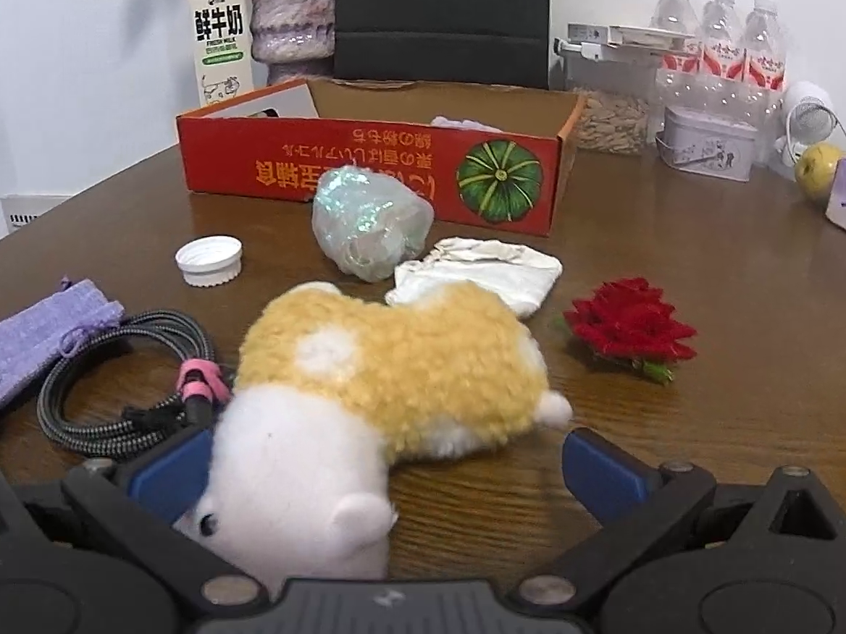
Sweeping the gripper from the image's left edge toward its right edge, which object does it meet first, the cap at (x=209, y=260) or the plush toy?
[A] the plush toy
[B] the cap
[B]

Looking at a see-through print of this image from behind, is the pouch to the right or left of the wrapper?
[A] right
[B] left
[A]

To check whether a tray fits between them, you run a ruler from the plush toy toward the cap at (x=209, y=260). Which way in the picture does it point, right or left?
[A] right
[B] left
[B]

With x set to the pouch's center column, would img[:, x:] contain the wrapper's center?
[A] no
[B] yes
[B]

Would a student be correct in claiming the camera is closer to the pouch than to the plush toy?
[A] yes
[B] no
[B]

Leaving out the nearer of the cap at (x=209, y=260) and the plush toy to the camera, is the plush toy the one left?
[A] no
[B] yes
[A]

